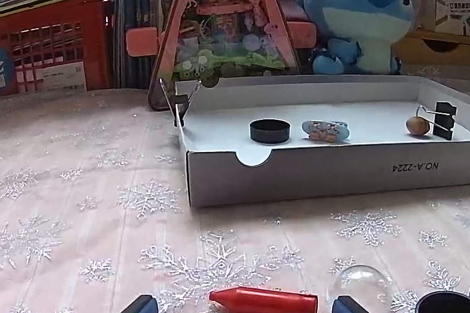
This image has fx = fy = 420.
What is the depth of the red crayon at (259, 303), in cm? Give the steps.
Physical size ≈ 4.6 cm
Opposite edges: (209, 298), (318, 310)
Size in the image = sqrt((318 - 209)^2 + (310 - 298)^2) = 110 px
Distance from the camera = focal length * physical size / size in the image = 420 * 4.6 / 110 = 17.6 cm
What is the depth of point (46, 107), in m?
0.46
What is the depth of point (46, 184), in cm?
27.6
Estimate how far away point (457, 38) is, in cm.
58.0
